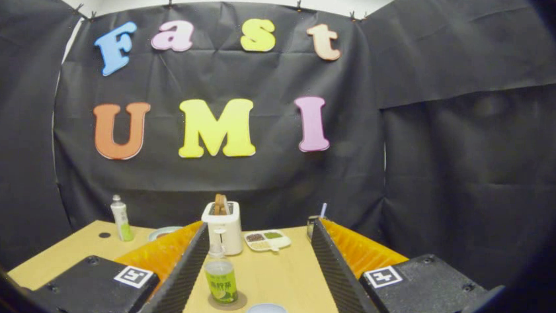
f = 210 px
Q1. Distance between point (203, 206) and point (326, 78) please
(in cm) A rough figure will do. Reply in plain English.
A1. About 95 cm apart.

Q2. Distance between the divided snack dish @ (266, 240) and the white toaster @ (223, 225) please
(in cm) A rough figure will do. Reply in plain English.
A2. About 20 cm apart.

Q3. Distance between the wooden table @ (291, 286) and point (109, 114) please
(in cm) A rough figure will do. Reply in plain English.
A3. About 108 cm apart.

Q4. Distance between point (340, 16) and point (187, 175) please
(in cm) A rough figure will do. Reply in plain English.
A4. About 144 cm apart.

